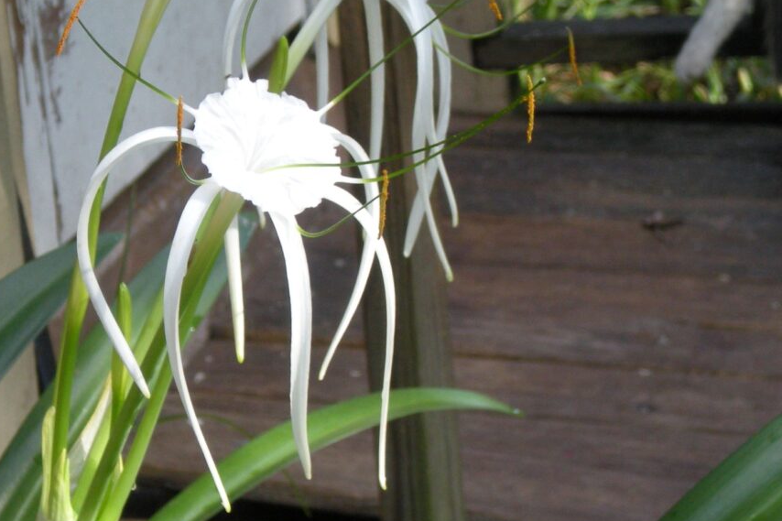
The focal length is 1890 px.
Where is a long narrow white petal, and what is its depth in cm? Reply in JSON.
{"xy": [171, 311], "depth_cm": 59.1}
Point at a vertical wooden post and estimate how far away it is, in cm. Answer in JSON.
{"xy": [418, 320], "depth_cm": 104.2}
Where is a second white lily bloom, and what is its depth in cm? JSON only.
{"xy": [418, 19], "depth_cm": 70.3}
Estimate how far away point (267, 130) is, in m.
0.618
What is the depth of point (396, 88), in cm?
100.0
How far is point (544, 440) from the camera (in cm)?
144.4
